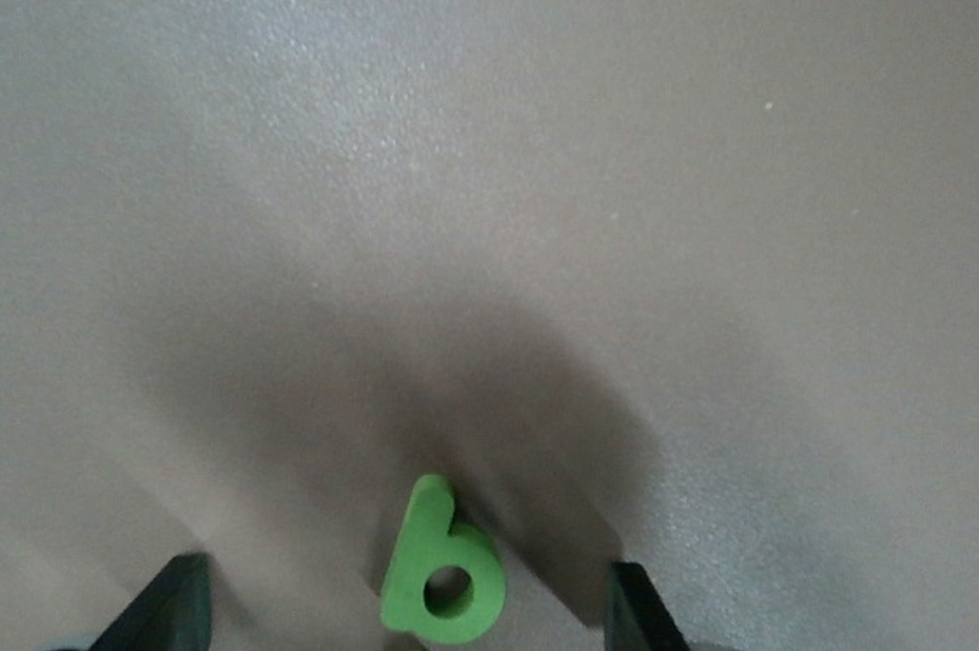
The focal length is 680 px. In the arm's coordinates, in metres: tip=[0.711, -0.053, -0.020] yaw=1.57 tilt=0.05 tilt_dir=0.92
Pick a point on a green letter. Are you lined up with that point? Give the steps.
Green letter: at (441, 566)
Spot straight below the gripper: (409, 593)
Offset right in the image ≈ 0.008 m
Offset up in the image ≈ 0.015 m
Image right, in the arm's axes = (cos(yaw), sin(yaw)) = (cos(1.57), sin(1.57)) = (0.001, 1.000)
Image up, in the arm's axes = (-sin(yaw), cos(yaw)) = (-1.000, 0.001)
Move = offset right × image right + offset up × image up = 0.008 × (0.001, 1.000) + 0.015 × (-1.000, 0.001) = (-0.015, 0.008) m
Target = tip + move = (0.711, -0.053) + (-0.015, 0.008) = (0.696, -0.045) m
Distance to move = √((-0.015)² + 0.008²) = 0.017 m
Lined up (within 0.02 m)? 0.017 < 0.02, so yes
